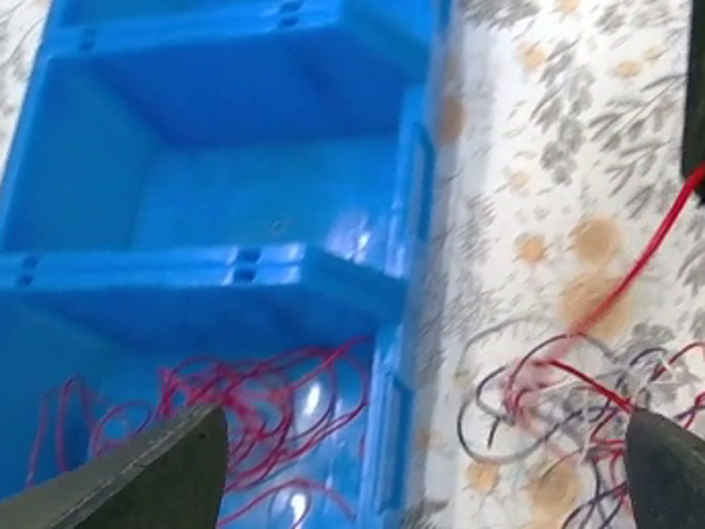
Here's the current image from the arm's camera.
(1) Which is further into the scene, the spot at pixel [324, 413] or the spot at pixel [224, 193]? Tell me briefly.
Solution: The spot at pixel [224, 193] sits farther back.
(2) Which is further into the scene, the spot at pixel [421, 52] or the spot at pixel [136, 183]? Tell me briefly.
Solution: The spot at pixel [136, 183] sits farther back.
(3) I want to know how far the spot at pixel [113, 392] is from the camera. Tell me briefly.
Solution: I'd estimate 54 cm.
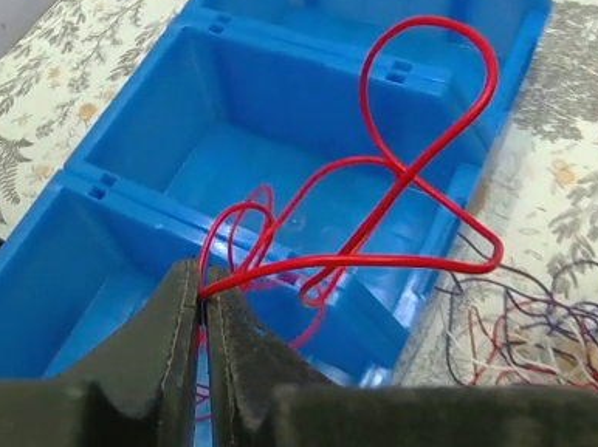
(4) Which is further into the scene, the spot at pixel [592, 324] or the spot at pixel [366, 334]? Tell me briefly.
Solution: The spot at pixel [592, 324] sits farther back.
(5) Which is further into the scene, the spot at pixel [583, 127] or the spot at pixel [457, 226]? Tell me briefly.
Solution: The spot at pixel [583, 127] sits farther back.
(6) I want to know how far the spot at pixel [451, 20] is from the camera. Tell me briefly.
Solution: I'd estimate 48 cm.
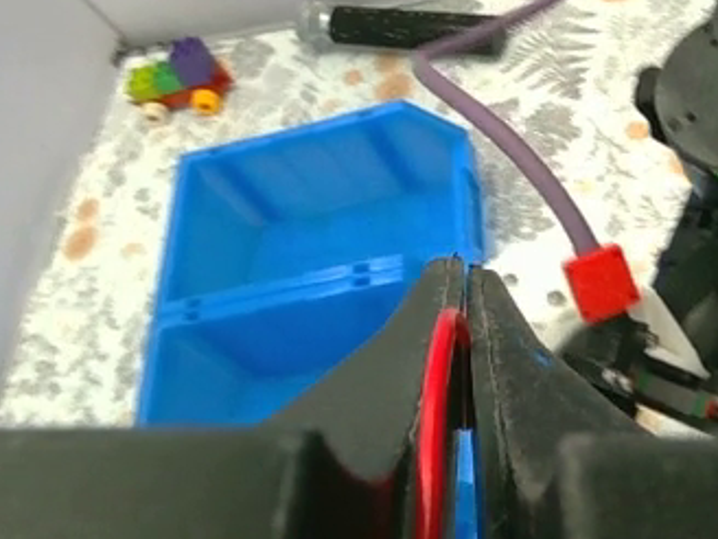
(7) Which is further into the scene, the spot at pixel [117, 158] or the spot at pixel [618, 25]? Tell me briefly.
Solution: The spot at pixel [117, 158] sits farther back.
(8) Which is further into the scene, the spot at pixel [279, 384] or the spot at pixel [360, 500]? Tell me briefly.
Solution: The spot at pixel [279, 384] sits farther back.
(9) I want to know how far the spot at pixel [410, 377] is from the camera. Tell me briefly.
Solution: I'd estimate 9 cm.
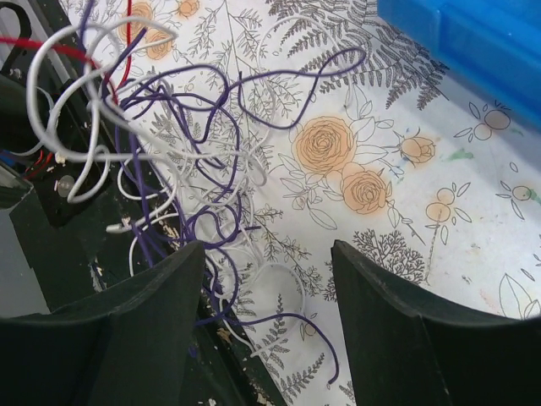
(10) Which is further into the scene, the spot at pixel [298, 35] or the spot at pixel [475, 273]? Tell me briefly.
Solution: The spot at pixel [298, 35] sits farther back.
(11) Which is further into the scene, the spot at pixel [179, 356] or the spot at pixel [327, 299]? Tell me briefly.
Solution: The spot at pixel [327, 299] sits farther back.
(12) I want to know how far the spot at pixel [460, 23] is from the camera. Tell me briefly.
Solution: I'd estimate 15 cm.
